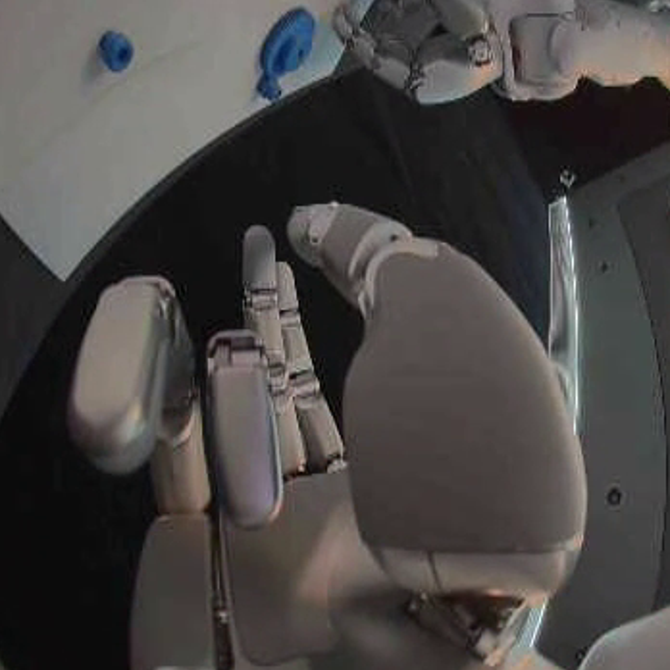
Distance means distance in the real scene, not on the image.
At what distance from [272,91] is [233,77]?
0.049 meters

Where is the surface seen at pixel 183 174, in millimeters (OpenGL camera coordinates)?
(-147, 121, -207)

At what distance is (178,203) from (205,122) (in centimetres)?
6.5

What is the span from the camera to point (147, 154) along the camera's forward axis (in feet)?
0.494

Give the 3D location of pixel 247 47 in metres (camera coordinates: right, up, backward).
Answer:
(-0.073, 0.181, -0.150)

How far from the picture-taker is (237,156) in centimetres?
24.5

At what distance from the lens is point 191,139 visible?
0.612 ft

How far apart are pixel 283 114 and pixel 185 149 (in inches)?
5.85

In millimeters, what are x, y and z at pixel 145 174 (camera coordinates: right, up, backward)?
(-157, 102, -164)

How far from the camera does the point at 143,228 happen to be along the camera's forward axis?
18.9 cm

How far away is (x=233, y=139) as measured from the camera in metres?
0.239

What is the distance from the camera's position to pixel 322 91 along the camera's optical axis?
0.324 meters

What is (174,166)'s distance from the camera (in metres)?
0.192

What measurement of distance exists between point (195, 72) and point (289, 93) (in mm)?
180

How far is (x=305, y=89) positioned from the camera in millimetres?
298

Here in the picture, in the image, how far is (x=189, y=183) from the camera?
0.213 m
